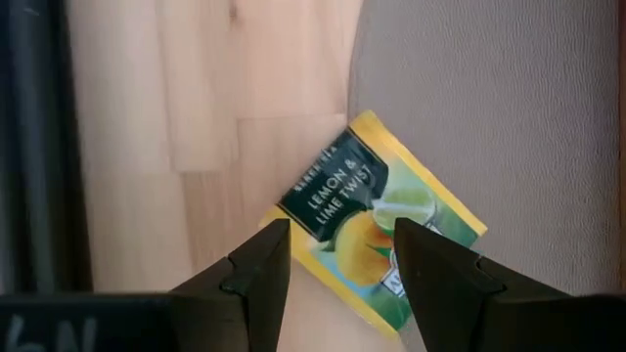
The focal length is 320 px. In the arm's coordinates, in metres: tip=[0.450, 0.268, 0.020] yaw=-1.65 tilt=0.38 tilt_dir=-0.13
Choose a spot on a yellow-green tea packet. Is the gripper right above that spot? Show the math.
Yellow-green tea packet: pixel (372, 215)
Going straight down, the gripper lands at: (339, 227)
Gap right in the picture ≈ 0.013 m
Gap up in the picture ≈ 0.005 m
Picture right, in the arm's axes = (cos(yaw), sin(yaw)) = (cos(-1.65), sin(-1.65)) = (-0.079, -0.997)
Picture up, in the arm's axes = (-sin(yaw), cos(yaw)) = (0.997, -0.079)
Move = gap right × picture right + gap up × picture up = 0.013 × (-0.079, -0.997) + 0.005 × (0.997, -0.079) = (0.004, -0.013) m
Goal = tip + move = (0.450, 0.268) + (0.004, -0.013) = (0.454, 0.255) m
Distance to move = √(0.004² + (-0.013)²) = 0.014 m
Lined up (within 0.02 m)? 0.014 < 0.02, so yes
